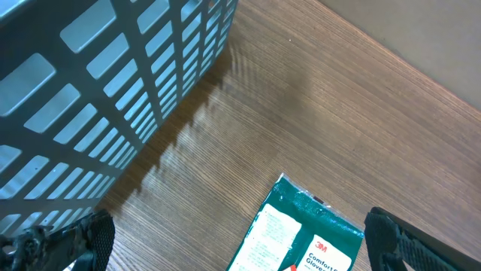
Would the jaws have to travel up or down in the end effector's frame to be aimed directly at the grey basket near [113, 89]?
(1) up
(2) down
(1) up

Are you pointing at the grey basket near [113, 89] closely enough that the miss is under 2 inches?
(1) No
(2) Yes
(1) No

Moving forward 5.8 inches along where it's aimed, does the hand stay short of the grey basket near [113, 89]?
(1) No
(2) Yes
(1) No

